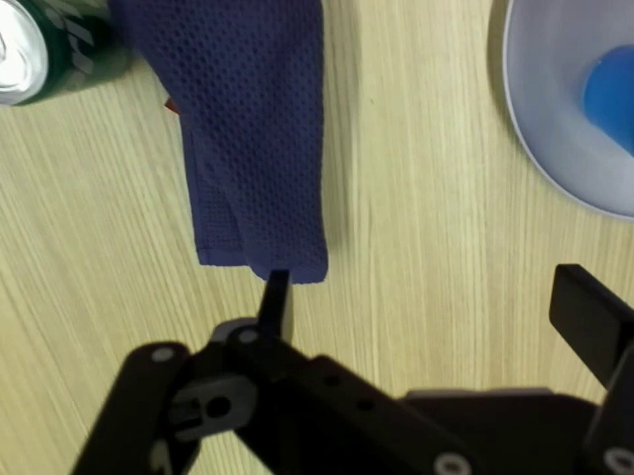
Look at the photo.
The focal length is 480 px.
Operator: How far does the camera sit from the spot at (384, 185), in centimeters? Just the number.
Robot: 36
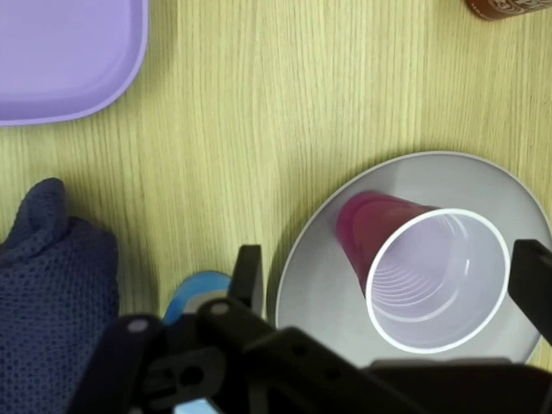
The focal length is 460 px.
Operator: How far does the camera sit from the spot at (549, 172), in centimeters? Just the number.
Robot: 40
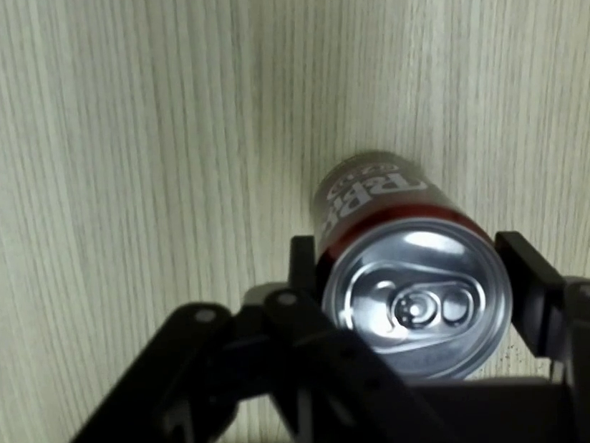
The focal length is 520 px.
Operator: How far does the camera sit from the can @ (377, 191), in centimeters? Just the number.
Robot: 17
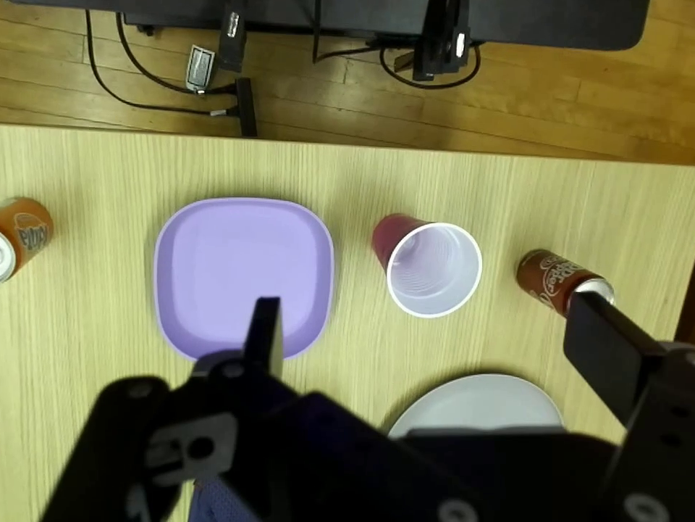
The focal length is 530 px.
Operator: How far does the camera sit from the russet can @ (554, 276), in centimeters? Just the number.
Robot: 58
